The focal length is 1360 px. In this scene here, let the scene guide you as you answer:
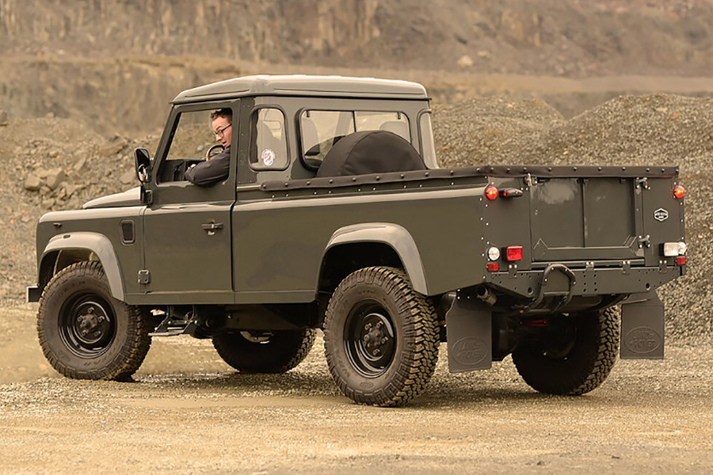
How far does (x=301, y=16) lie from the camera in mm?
69062

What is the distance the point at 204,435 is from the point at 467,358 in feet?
7.05

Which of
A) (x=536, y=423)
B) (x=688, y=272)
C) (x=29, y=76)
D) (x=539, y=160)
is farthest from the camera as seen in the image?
(x=29, y=76)

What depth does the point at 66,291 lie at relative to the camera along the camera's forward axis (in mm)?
12156

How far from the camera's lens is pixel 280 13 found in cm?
6869

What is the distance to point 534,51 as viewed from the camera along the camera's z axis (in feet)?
243

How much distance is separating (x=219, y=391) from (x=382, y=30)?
60.4m

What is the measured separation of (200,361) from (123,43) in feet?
168

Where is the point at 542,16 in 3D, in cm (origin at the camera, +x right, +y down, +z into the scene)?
(1040, -1240, 7625)

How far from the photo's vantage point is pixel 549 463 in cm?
699

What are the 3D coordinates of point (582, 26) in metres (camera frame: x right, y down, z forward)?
(12.85, -12.00, 77.38)

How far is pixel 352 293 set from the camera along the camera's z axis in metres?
9.97

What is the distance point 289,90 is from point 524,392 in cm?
319

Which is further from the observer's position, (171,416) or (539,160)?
(539,160)

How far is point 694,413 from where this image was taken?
382 inches

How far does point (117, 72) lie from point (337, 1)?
1342cm

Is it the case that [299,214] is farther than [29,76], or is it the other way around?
[29,76]

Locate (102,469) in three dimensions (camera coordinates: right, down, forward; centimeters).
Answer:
(-131, 119, 701)

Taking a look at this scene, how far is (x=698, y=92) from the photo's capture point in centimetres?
7319

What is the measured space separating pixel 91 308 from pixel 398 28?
59860mm

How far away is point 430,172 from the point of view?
30.9ft

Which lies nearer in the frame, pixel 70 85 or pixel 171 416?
pixel 171 416

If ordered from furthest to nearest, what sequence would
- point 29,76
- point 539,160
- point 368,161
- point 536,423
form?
point 29,76, point 539,160, point 368,161, point 536,423
